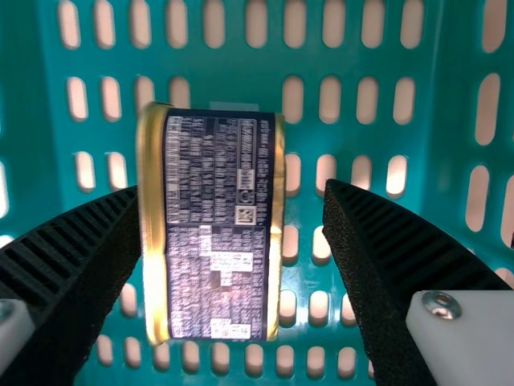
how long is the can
Approximately 3.5 inches.

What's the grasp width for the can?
About 2.0 inches.

